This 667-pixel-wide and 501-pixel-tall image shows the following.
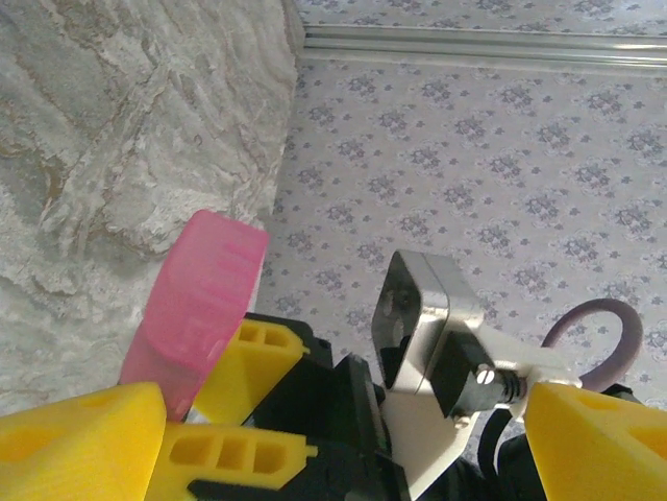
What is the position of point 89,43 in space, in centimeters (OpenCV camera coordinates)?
(-18.4, -15.3, 29.9)

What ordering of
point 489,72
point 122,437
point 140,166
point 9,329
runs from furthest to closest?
point 489,72 > point 140,166 > point 9,329 > point 122,437

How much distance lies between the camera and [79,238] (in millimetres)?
320

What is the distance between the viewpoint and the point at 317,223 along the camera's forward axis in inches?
28.76

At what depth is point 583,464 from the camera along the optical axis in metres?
0.073

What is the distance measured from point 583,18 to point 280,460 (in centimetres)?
71.1

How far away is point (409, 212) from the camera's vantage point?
2.284ft

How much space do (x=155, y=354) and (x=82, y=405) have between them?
0.106 feet

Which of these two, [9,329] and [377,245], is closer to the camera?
[9,329]

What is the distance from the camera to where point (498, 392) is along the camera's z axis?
0.398 ft

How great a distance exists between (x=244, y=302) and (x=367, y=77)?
70.3 cm

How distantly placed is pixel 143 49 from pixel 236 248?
32.5 centimetres

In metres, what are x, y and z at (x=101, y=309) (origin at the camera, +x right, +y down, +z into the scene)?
(-0.206, 0.051, 0.353)

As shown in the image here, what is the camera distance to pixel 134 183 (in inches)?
14.44

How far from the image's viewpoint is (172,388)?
111mm

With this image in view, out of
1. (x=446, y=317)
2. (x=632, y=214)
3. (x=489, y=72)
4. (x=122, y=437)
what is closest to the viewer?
(x=122, y=437)

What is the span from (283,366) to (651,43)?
0.734 metres

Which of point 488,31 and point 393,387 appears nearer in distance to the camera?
point 393,387

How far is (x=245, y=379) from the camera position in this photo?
0.175 metres

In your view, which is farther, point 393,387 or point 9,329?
point 9,329

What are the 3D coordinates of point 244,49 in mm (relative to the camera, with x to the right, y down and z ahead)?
(-117, -251, 506)

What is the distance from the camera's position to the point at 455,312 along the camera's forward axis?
5.09 inches

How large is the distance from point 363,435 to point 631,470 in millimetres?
98
